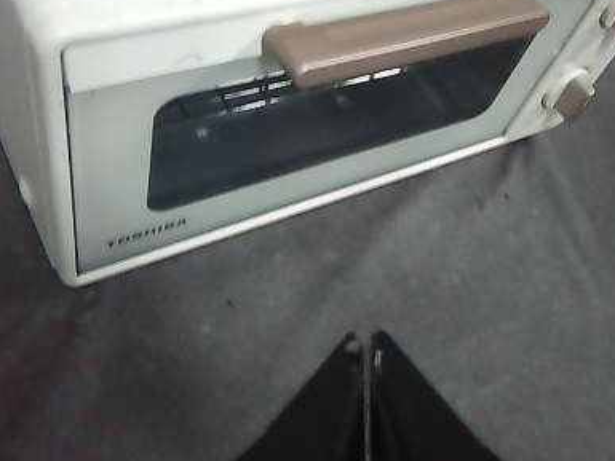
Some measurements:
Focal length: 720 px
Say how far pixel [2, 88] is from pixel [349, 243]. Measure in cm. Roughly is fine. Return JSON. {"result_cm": 22}
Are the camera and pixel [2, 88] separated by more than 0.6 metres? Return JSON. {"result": false}
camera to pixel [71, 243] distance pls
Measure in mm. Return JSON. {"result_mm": 349}
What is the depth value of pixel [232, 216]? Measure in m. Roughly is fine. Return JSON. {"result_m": 0.41}
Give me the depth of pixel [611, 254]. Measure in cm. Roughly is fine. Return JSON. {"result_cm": 51}
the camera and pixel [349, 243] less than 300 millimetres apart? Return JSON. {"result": false}
